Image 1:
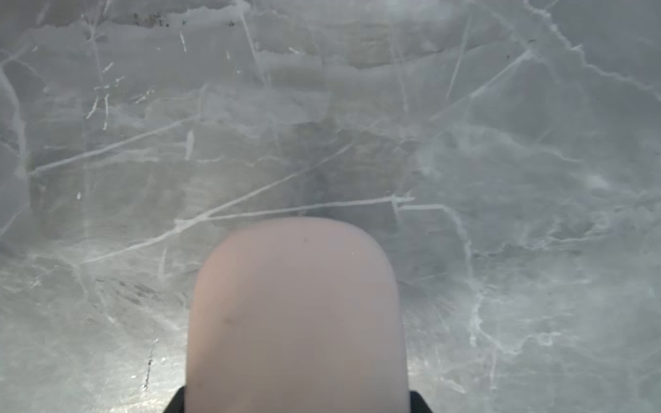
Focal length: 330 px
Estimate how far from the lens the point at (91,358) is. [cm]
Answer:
13.4
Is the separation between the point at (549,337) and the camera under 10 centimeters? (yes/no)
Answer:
No.
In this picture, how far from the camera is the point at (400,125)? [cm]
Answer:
13.8
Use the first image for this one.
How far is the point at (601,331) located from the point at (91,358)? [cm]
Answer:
22.8
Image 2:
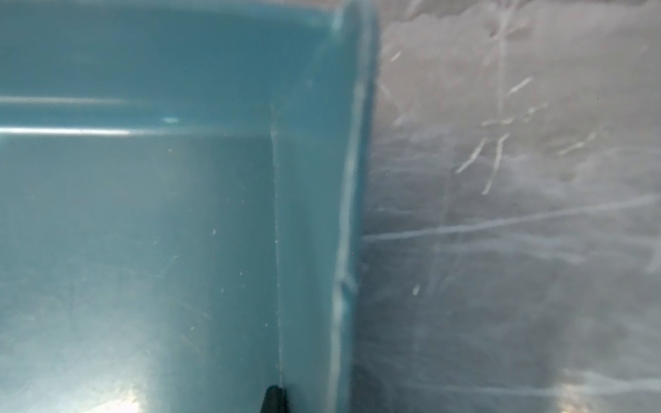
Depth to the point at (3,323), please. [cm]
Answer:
8.5
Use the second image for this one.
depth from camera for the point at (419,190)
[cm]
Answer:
8.3
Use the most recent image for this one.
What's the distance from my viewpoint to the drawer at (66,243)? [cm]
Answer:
8.7
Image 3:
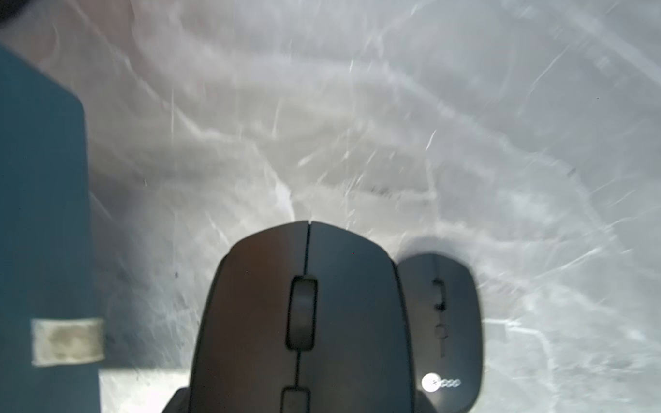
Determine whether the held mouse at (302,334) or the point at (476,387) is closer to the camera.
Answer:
held mouse at (302,334)
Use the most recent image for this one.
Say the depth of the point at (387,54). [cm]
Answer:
23.0
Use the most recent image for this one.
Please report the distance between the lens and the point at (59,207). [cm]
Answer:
11.9
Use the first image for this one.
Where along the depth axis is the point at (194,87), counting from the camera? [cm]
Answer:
13.1
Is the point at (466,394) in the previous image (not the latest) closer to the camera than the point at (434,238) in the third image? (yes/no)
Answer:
Yes.
